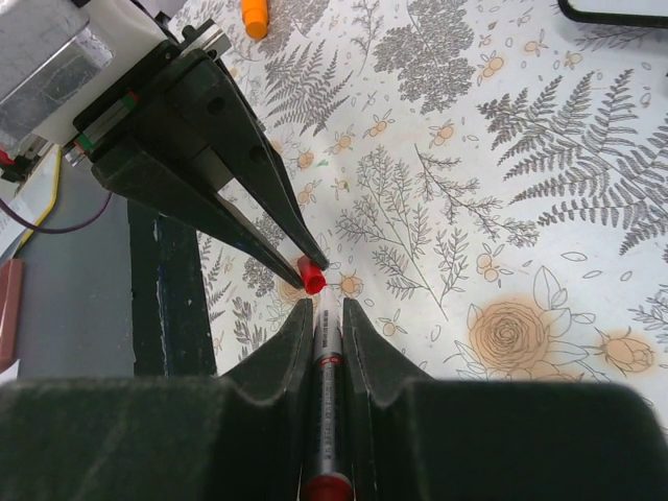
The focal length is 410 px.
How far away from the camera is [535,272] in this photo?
236mm

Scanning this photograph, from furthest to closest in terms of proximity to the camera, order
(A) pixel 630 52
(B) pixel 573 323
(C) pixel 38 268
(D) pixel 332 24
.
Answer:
1. (C) pixel 38 268
2. (D) pixel 332 24
3. (A) pixel 630 52
4. (B) pixel 573 323

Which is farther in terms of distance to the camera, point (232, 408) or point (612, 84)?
point (612, 84)

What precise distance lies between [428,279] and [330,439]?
0.201 m

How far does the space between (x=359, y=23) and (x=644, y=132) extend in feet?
0.917

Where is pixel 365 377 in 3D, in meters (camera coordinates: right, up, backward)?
(0.006, -0.024, -0.081)

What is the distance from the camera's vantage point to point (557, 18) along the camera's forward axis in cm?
27.8

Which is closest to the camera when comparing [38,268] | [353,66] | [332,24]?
[353,66]

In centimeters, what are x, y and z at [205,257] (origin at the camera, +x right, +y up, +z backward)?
(-13.5, -0.2, -42.9)

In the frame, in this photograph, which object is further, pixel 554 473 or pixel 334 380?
pixel 334 380

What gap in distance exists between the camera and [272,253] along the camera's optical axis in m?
0.218

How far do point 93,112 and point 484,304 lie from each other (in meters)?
0.221

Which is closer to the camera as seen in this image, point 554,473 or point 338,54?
point 554,473

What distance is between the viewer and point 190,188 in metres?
0.177

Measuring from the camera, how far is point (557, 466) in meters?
0.034

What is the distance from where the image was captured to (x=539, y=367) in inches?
8.65

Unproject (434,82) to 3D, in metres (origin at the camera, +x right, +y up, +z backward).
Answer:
(0.079, 0.136, -0.323)

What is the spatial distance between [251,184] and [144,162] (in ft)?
0.163

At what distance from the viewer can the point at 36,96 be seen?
0.342ft

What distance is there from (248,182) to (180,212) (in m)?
0.034

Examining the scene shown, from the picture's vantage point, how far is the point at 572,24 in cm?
27.0

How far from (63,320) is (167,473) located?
67.3 centimetres

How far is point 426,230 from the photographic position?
0.286 meters
